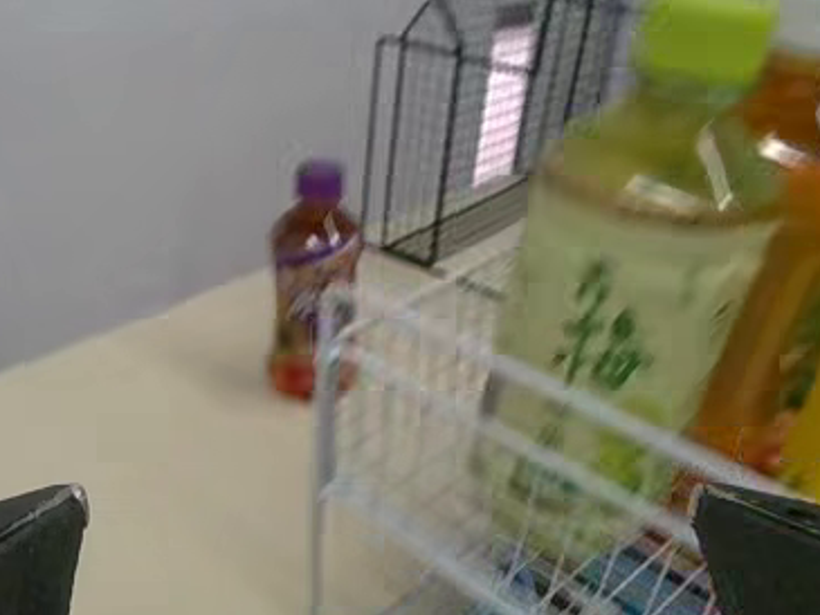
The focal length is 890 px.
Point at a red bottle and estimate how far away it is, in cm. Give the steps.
Pixel: (315, 236)
Edges: (274, 278), (353, 280)
Size in the image = sqrt((353 - 274)^2 + (280 - 278)^2) = 79 px
Real size: about 4.9 cm
Distance from the camera = focal length * real size / size in the image = 890 * 4.9 / 79 = 55.2 cm
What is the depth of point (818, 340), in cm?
26.6
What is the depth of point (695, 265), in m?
0.213
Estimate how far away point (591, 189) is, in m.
0.209
